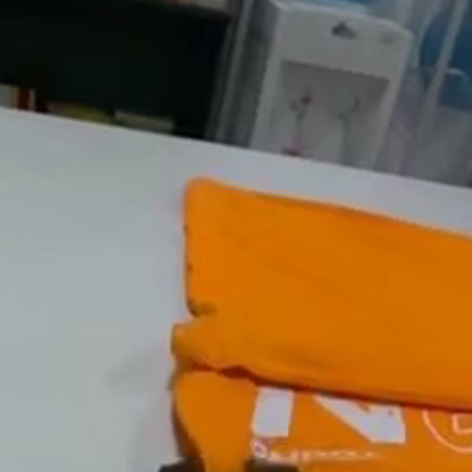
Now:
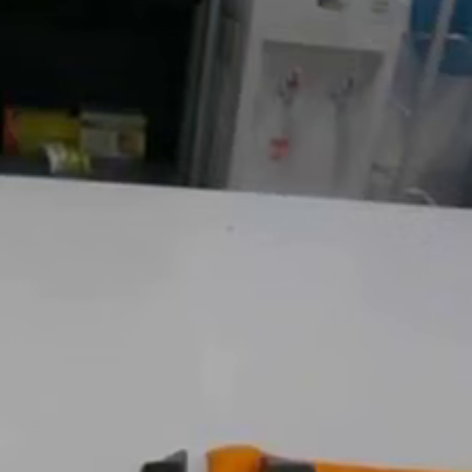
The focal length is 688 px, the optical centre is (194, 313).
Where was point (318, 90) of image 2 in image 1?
[328, 108]
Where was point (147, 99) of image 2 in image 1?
[177, 103]
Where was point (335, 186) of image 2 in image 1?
hidden
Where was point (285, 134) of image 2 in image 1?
[296, 145]
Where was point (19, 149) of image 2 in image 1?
hidden
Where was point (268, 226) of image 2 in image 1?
[253, 161]
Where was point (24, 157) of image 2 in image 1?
hidden
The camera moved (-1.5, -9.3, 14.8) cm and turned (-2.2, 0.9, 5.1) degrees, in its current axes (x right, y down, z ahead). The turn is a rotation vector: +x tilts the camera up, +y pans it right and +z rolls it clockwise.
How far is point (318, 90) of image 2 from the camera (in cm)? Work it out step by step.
In image 1: (328, 108)
Lens distortion: small
Without the rotation = (328, 108) rotated by (2.2, -0.9, -5.1) degrees = (298, 69)
Parallax in y = 69 − 90 = -21 px
Pixels from centre = 69 − 313 = -244 px
Depth = (focal length × move down − pixels from centre × move ahead) / parallax = (688 × (-9.3) − (-244) × 14.8) / (-21) = (-6398.4 − (-3611.2)) / (-21) = -2787.2 / (-21) = 132.7 cm
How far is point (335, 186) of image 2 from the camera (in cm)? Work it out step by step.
In image 1: hidden, so can't triangulate
Depth by eye ≈ 143.0 cm
